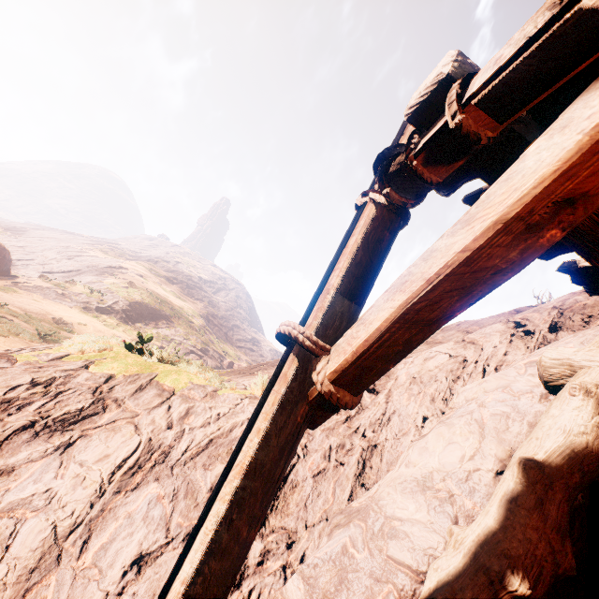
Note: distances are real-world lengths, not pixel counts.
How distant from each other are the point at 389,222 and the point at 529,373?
8.04ft

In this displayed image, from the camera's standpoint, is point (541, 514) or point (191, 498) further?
point (191, 498)

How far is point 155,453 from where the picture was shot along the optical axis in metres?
3.42

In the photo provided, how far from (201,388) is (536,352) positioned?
424 centimetres

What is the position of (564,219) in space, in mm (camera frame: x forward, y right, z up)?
(837, 741, 224)

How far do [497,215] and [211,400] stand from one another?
4174 mm

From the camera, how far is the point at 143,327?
32.8m

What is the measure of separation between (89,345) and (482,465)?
17.3 feet

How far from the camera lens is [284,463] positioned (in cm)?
144

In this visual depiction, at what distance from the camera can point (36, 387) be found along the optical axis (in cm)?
364

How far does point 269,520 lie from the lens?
3227 millimetres

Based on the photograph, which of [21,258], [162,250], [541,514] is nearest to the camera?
[541,514]

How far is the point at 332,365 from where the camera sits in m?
1.38

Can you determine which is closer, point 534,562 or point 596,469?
point 534,562

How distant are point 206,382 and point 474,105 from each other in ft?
15.1

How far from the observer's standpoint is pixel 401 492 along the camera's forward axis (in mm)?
2424

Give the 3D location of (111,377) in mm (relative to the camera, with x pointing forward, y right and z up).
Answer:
(4094, -2565, -1068)

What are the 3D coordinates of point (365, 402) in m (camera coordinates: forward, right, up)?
(4.78, 1.05, -1.65)

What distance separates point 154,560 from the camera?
2.75 metres

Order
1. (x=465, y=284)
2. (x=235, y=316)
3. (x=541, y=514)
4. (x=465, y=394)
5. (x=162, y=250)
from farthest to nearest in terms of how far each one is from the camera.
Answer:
(x=162, y=250)
(x=235, y=316)
(x=465, y=394)
(x=541, y=514)
(x=465, y=284)

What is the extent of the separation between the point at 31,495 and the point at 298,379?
3085 mm

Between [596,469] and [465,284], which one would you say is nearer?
[465,284]

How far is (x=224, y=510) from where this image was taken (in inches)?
53.7
